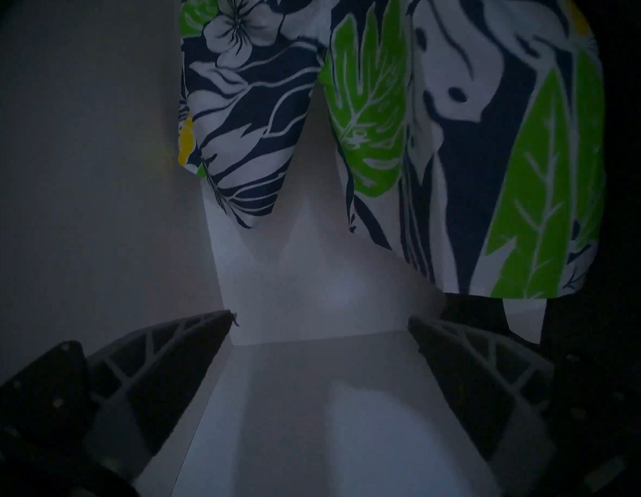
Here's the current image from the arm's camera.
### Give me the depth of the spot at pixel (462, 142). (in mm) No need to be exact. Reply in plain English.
Depth: 145 millimetres.

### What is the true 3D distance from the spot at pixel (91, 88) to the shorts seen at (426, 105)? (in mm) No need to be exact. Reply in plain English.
Estimated: 303 millimetres.

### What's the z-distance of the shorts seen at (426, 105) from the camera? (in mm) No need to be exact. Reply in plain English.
It's roughly 151 millimetres from the lens.

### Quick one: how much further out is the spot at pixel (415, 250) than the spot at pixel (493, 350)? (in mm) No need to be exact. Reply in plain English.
140 millimetres behind.

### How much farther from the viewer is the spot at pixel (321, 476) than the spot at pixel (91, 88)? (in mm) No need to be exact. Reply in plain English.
Looks like 95 millimetres.

